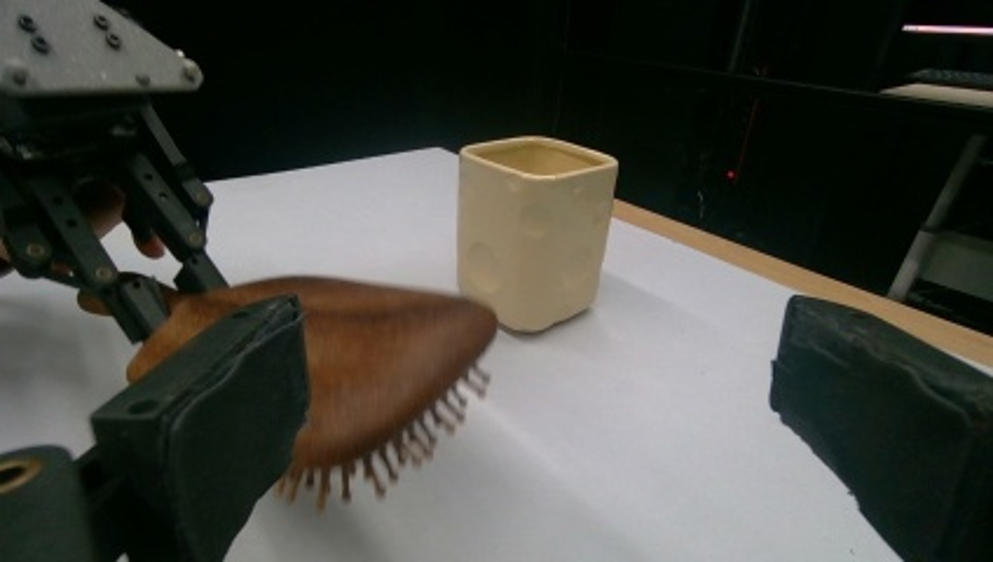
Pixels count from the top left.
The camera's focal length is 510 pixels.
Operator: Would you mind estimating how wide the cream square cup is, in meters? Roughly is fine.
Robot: 0.10 meters.
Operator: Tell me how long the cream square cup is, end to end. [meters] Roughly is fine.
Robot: 0.14 meters.
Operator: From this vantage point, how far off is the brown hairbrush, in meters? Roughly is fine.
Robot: 0.17 meters.
